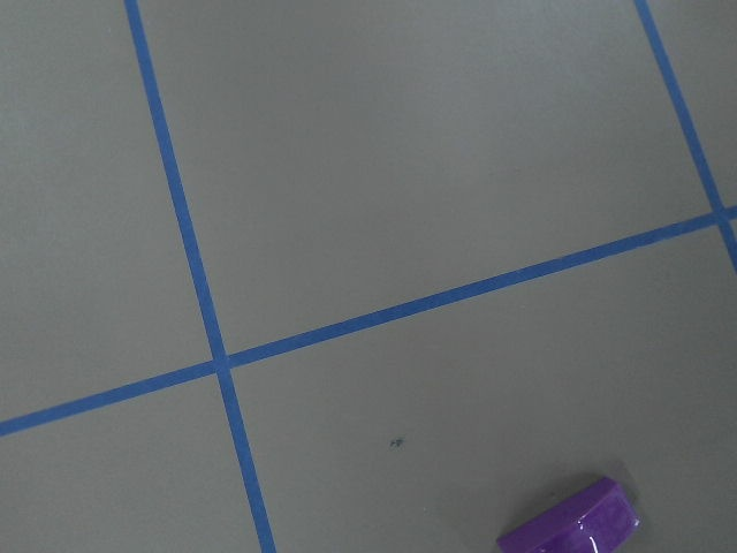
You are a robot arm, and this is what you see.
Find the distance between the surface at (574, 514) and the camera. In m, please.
About 0.362 m.
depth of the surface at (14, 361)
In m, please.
About 0.391 m.
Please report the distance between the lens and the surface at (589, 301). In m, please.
About 0.406 m.
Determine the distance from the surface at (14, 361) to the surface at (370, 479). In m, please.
About 0.274 m.
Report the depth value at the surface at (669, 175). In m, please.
About 0.421 m.
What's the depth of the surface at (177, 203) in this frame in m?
About 0.408 m.
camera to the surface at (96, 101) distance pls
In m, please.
About 0.417 m.
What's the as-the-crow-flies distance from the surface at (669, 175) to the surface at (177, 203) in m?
About 0.383 m.
